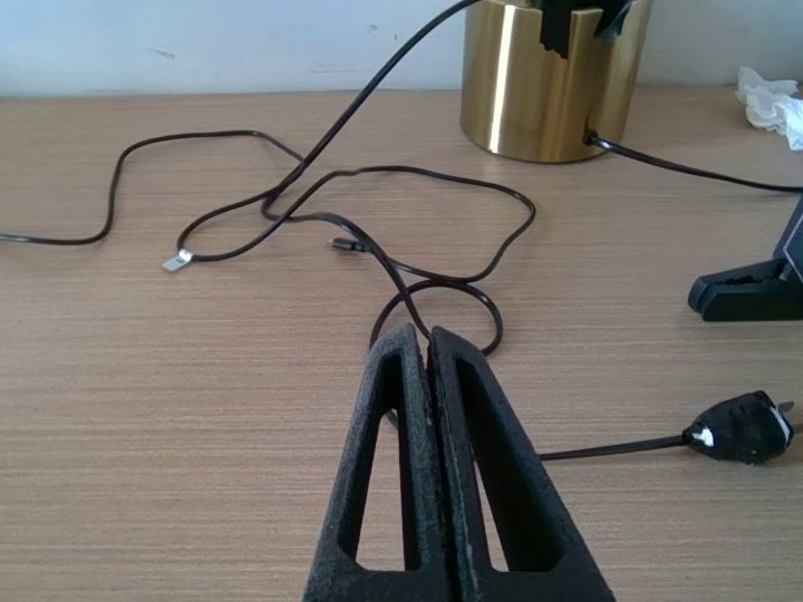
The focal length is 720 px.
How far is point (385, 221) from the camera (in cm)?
47.6
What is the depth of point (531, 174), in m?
0.51
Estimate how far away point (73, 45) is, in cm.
57.4
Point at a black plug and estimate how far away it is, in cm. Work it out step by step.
Position in the image: (744, 431)
Edge pixels: (731, 399), (762, 461)
Size in the image = √((762 - 731)² + (461 - 399)²) = 69 px
Physical size ≈ 3.2 cm
Depth = focal length · physical size / size in the image = 720 · 3.2 / 69 = 33.4 cm
